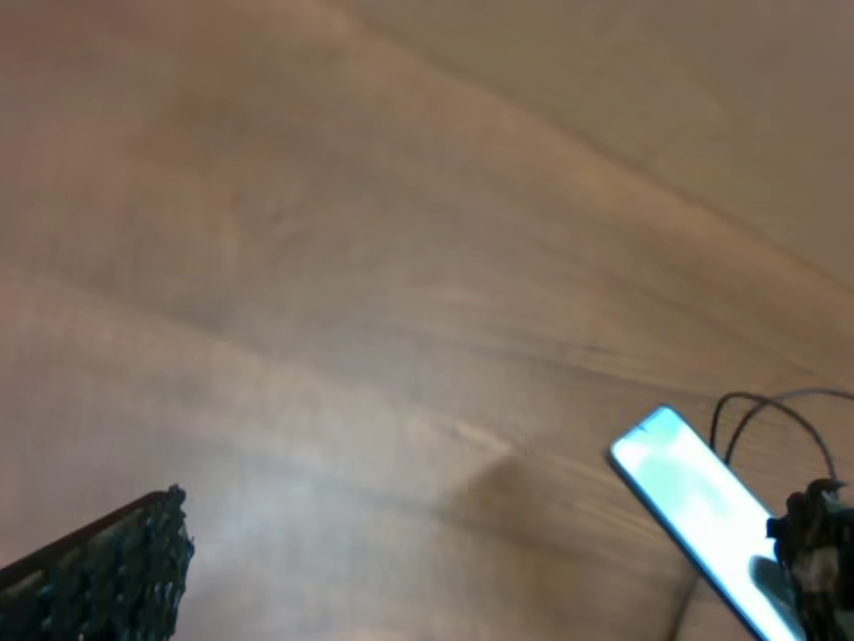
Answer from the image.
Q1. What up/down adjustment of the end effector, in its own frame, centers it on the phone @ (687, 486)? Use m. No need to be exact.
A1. down by 0.17

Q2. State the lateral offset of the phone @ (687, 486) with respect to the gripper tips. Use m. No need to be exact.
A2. right by 0.13

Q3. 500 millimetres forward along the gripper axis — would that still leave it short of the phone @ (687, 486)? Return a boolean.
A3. false

